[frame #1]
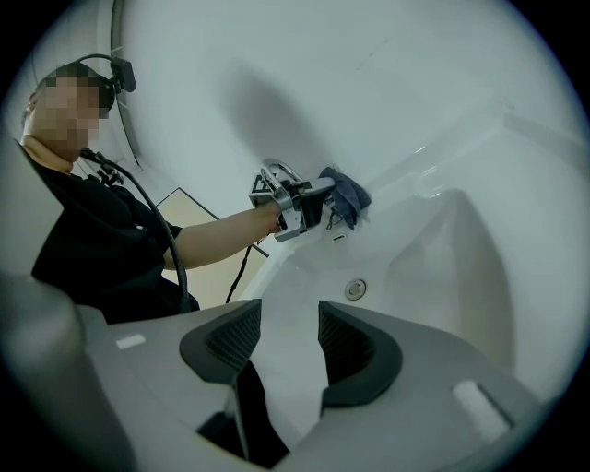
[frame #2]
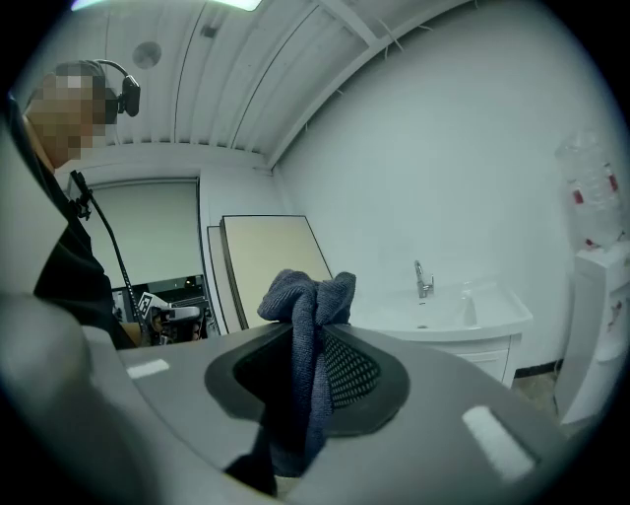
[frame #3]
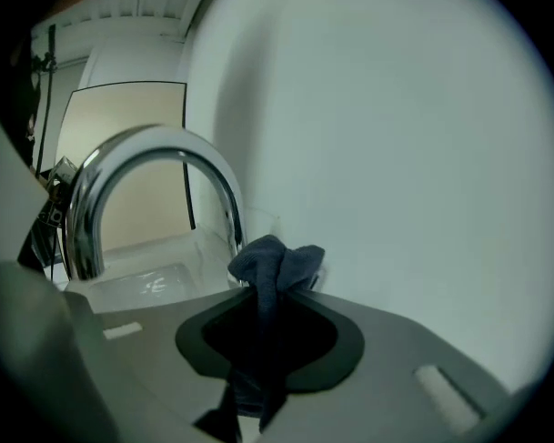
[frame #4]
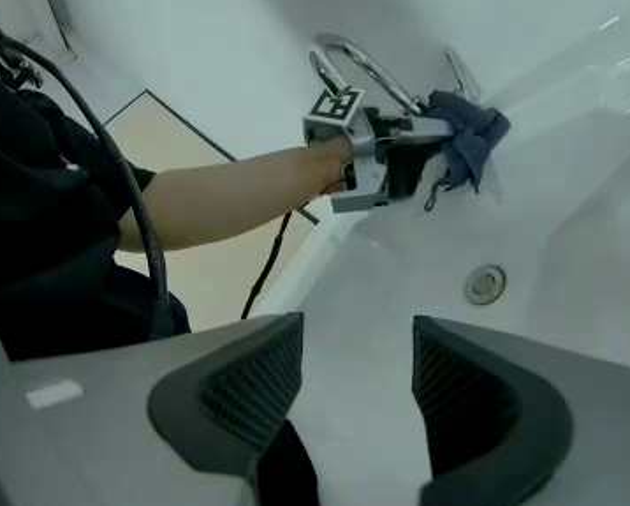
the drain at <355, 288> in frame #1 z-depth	363mm.
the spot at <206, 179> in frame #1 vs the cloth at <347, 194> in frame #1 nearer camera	The cloth at <347, 194> in frame #1.
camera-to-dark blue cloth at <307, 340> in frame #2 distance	89mm.
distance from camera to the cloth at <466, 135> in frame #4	276mm.
